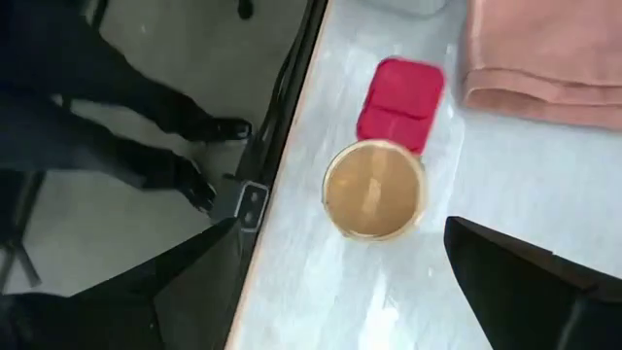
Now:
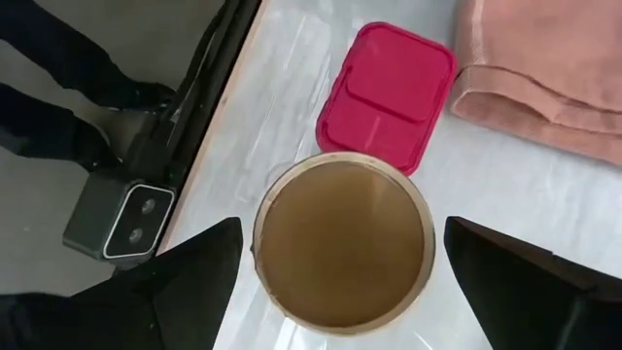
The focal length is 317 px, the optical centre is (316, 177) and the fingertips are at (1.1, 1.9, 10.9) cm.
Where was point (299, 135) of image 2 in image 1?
[349, 141]
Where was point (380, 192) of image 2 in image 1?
[393, 161]
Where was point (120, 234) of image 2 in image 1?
[241, 216]
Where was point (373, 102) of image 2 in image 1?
[391, 109]
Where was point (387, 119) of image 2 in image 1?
[400, 119]
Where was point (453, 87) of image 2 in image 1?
[463, 88]
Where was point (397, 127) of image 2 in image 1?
[408, 123]
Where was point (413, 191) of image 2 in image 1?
[413, 158]
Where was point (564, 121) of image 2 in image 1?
[563, 100]
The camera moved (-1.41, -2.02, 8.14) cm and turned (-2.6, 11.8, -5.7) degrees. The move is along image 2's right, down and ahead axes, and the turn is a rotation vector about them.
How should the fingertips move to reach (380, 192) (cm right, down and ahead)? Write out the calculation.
In image 1: (393, 161)
Lens distortion: small
Corrected for the turn = (393, 161) rotated by (2.6, -11.8, 5.7) degrees = (328, 152)
Shift in x = 328 - 380 = -52 px
Pixels from centre = 328 - 316 = 12 px
Depth = (focal length * move right - pixels from centre * move ahead) / shift = (317 * (-1.41) - 12 * 8.14) / (-52) = (-446.97 - 97.68) / (-52) = -544.65 / (-52) = 10.5 cm
Right of the camera = (x - centre x) * depth / focal length = (380 - 316) * 10.5 / 317 = 2.1 cm
Down from the camera = (y - centre y) * depth / focal length = (192 - 177) * 10.5 / 317 = 0.5 cm
From the fingertips = (right, down, depth) - fingertips = (2.1, 0.5, 10.5) - (1.1, 1.9, 10.9) = (1.0, -1.4, -0.4) cm
Is that point where the fingertips would close? maybe
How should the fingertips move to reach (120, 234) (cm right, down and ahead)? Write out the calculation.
In image 1: (241, 216)
Lens distortion: small
Corrected for the turn = (241, 216) rotated by (2.6, -11.8, 5.7) degrees = (165, 192)
Shift in x = 165 - 120 = 45 px
Pixels from centre = 165 - 316 = -151 px
Depth = (focal length * move right - pixels from centre * move ahead) / shift = (317 * (-1.41) - (-151) * 8.14) / 45 = (-446.97 - (-1229.14)) / 45 = 782.17 / 45 = 17.4 cm
Right of the camera ~ -10.9 cm
Down from the camera ~ 3.2 cm
From the fingertips = (right, down, depth) - fingertips = (-10.9, 3.2, 17.4) - (1.1, 1.9, 10.9) = (-12.0, 1.3, 6.5) cm
Is that point where the fingertips would close? no
